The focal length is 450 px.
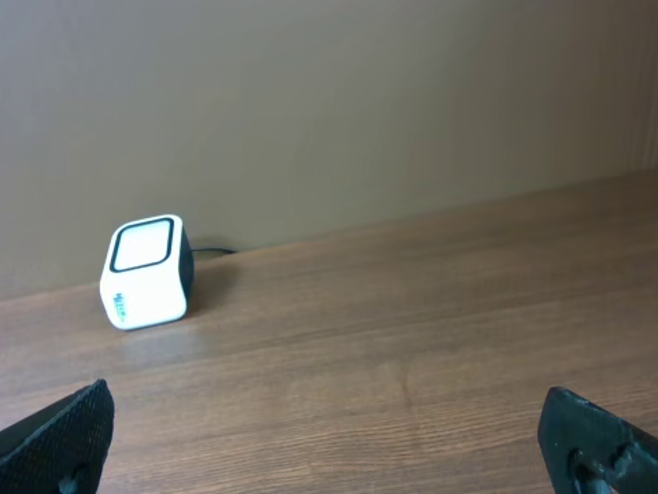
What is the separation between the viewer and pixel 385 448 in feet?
0.992

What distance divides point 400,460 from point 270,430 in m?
0.100

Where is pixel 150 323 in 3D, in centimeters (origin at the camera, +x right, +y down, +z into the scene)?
(-20.0, 8.5, 49.5)

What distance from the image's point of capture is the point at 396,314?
0.438 meters

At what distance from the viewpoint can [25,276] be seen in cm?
62.4

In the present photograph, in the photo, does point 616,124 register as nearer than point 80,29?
No

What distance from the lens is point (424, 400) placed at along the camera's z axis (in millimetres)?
334

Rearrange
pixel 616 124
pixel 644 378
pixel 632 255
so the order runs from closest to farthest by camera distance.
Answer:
pixel 644 378 → pixel 632 255 → pixel 616 124

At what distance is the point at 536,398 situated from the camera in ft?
1.042

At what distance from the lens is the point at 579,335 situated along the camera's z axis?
1.203 feet

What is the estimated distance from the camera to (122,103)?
542mm

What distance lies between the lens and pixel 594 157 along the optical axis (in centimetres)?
62.7

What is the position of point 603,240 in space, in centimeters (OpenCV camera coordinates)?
(30.6, -0.7, 49.4)

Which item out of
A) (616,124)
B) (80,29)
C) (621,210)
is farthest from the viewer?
(616,124)

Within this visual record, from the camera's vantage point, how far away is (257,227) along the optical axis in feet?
2.052

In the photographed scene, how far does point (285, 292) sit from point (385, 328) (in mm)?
142

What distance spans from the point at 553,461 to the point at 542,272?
40.9 centimetres

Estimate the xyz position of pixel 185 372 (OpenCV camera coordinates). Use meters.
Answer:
(-0.134, 0.117, 0.413)

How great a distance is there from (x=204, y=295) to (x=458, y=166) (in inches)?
14.90

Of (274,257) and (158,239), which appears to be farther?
(274,257)

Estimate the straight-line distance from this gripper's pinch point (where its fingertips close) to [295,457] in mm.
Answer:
242

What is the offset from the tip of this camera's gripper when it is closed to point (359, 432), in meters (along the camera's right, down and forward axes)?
(0.023, 0.098, 0.222)

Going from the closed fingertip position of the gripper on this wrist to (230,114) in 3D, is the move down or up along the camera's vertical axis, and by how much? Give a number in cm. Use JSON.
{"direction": "up", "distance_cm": 20.1}

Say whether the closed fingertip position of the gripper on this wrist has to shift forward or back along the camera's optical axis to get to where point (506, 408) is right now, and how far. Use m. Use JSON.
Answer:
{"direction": "forward", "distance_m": 0.220}

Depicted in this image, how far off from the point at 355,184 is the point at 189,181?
223mm

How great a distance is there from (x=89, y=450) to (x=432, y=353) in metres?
0.327

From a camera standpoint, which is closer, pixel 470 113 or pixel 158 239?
pixel 158 239
